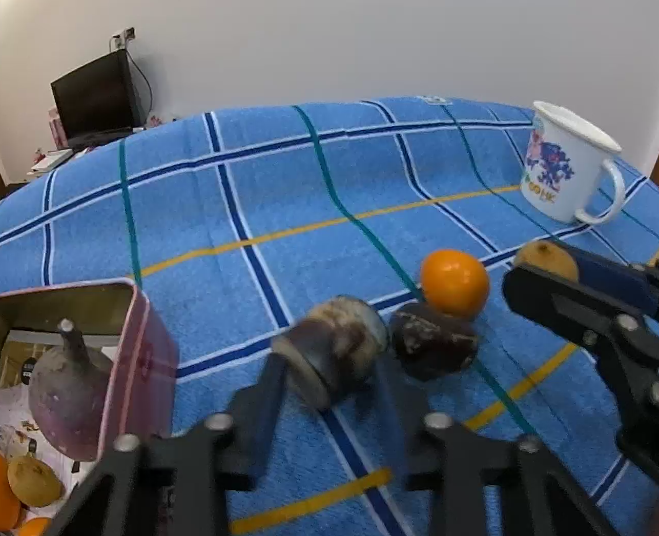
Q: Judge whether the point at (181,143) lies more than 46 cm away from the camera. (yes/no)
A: No
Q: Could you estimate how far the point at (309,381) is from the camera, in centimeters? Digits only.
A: 10.5
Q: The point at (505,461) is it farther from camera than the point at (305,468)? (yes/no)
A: No
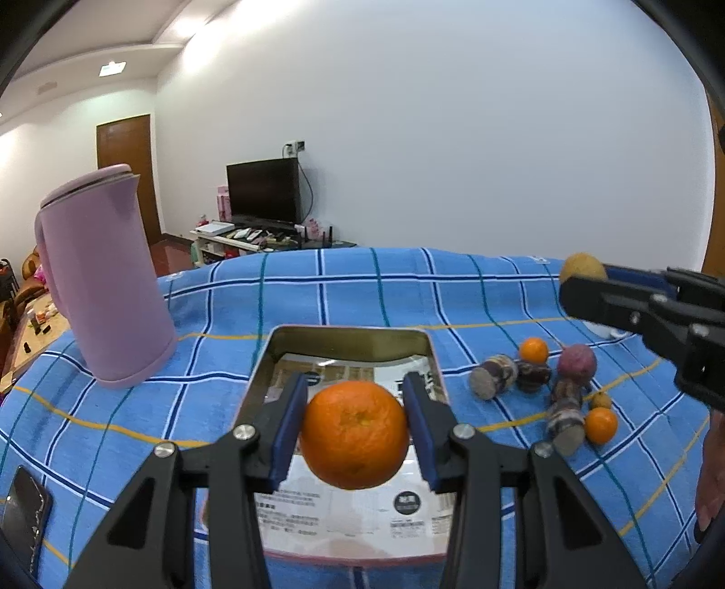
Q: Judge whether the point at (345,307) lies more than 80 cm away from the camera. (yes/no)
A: No
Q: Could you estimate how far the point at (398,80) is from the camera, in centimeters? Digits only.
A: 106.4
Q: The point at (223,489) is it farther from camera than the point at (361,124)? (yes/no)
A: No
